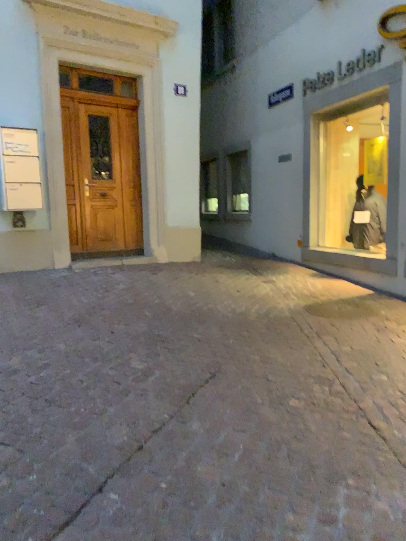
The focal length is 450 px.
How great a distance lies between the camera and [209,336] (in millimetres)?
3602

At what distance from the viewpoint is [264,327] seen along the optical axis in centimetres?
388

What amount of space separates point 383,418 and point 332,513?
894 mm

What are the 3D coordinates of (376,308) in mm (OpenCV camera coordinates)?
(1737, 439, 4473)

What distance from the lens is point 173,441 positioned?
2150 mm

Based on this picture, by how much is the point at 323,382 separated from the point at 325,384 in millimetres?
31

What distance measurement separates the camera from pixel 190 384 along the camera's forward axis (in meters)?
2.75

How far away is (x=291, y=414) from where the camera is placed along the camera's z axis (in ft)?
8.12

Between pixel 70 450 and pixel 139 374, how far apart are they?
85cm

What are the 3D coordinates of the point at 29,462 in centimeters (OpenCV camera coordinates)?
(-74, 85, 193)

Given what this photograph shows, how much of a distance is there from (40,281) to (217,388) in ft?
9.50

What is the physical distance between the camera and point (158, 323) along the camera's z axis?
380 cm

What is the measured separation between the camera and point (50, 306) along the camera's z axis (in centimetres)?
400

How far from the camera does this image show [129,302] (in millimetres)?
4297

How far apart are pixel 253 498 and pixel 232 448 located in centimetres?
34

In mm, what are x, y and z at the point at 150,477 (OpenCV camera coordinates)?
(-218, 895, 1883)

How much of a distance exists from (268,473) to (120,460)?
651 mm

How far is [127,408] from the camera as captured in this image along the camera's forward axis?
2.43 metres
